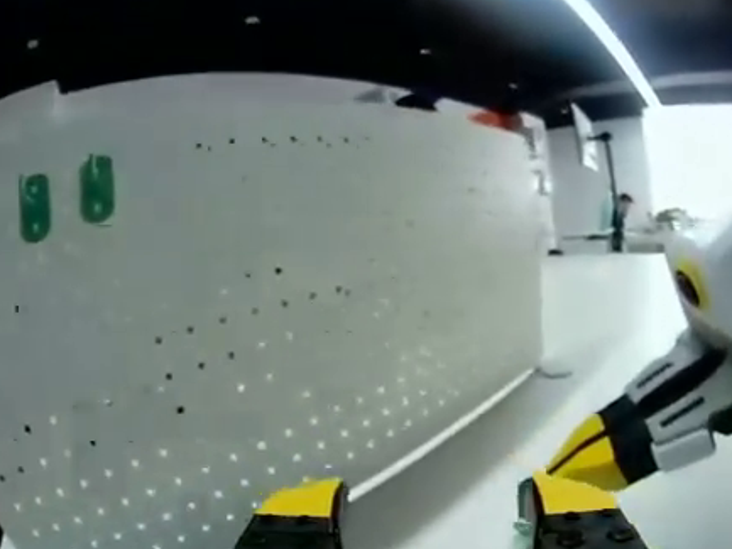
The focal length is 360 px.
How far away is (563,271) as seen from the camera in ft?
4.103

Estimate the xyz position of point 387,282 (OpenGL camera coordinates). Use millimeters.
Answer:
(20, -8, -332)

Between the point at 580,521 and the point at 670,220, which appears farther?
the point at 670,220

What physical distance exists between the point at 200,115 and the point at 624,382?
571 millimetres

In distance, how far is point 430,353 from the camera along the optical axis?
0.366 m

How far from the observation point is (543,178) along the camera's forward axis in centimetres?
408.7

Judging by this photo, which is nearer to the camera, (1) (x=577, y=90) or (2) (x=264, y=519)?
(2) (x=264, y=519)

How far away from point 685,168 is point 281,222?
17.576 feet

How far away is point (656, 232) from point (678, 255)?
3.435 meters

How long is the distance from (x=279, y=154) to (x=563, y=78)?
458.2 cm

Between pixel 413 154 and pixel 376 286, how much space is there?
13.9 centimetres

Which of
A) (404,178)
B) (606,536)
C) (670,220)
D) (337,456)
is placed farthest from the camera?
(670,220)

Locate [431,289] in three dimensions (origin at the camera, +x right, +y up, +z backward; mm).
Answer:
(68, -15, -366)

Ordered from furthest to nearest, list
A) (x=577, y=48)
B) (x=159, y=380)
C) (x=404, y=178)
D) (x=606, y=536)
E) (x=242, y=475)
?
(x=577, y=48)
(x=404, y=178)
(x=242, y=475)
(x=159, y=380)
(x=606, y=536)

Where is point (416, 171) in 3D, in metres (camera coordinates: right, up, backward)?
(0.048, 0.105, -0.352)

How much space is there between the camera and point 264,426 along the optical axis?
10.25 inches

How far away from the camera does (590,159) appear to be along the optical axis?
67.66 inches

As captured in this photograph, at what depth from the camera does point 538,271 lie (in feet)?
1.630

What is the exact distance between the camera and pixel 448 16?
7.695ft

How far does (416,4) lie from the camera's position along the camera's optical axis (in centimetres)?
217.2

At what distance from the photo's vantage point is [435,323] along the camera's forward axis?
36.9 cm

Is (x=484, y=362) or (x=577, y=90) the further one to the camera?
(x=577, y=90)

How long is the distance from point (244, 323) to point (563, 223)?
495.3 centimetres
